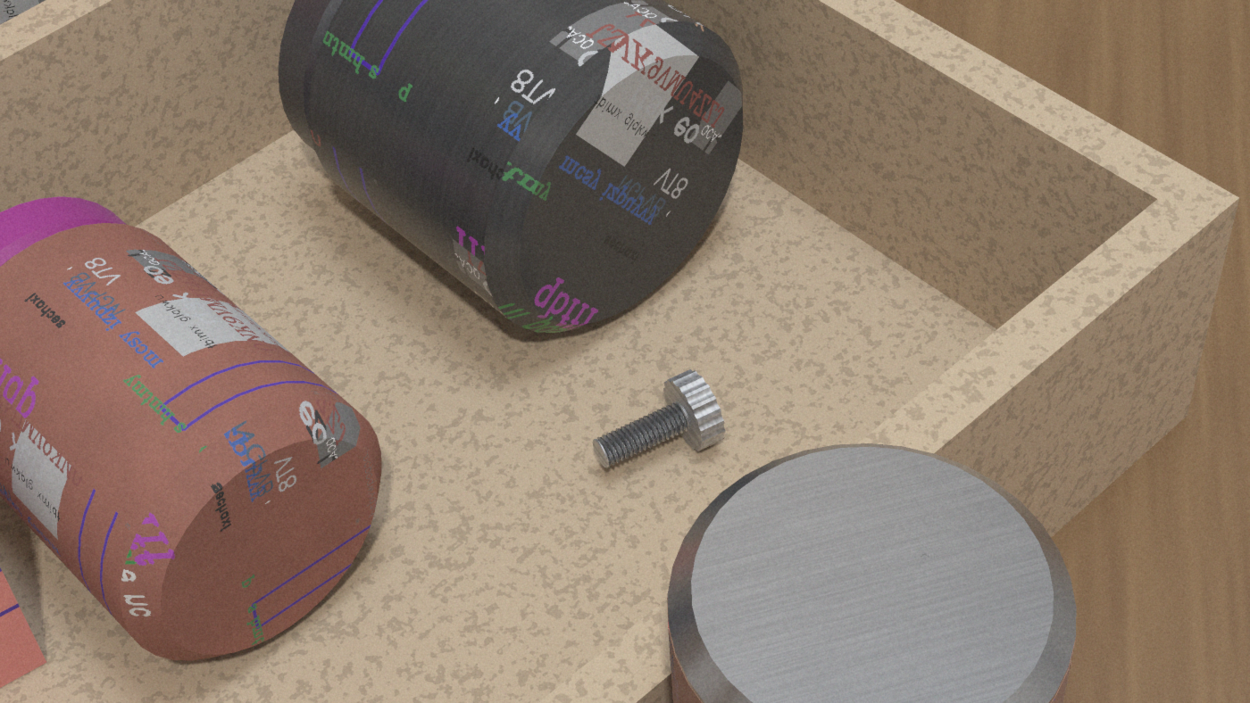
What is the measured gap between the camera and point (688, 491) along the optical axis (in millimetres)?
488

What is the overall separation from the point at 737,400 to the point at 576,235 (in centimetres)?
6.0

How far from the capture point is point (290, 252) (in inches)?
21.68

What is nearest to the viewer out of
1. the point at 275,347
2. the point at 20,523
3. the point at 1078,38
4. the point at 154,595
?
the point at 154,595

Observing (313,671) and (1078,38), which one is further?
(1078,38)

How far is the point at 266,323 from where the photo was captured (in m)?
0.53

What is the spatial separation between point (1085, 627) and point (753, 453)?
9.0 cm

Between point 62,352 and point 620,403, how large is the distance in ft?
0.46

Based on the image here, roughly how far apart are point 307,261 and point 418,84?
87 millimetres

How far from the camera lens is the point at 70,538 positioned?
1.413 ft

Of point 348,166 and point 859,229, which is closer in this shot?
point 348,166

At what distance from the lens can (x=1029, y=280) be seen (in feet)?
1.63

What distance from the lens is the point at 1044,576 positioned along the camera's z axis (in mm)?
322

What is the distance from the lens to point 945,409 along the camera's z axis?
407 mm

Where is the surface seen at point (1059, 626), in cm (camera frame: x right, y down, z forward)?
(6.9, 4.4, 31.7)

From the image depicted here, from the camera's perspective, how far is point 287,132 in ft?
1.91

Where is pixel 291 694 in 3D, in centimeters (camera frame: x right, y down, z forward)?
(-7.6, 7.8, 45.5)

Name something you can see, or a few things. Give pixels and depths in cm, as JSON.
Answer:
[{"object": "jar", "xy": [169, 438], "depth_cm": 41.8}]
